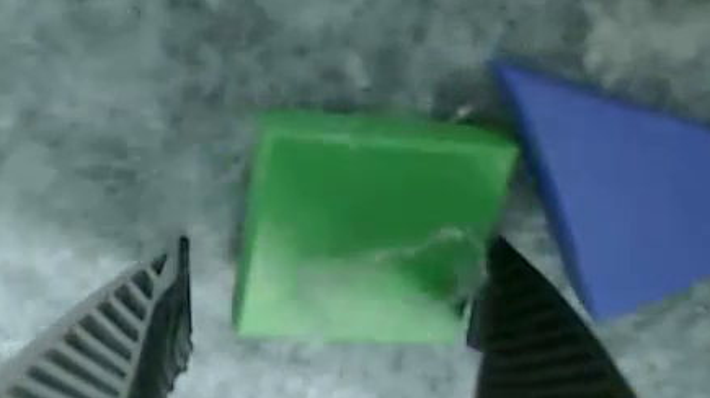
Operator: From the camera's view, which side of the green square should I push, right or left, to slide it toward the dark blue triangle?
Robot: left
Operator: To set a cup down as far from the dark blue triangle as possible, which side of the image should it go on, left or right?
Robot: left
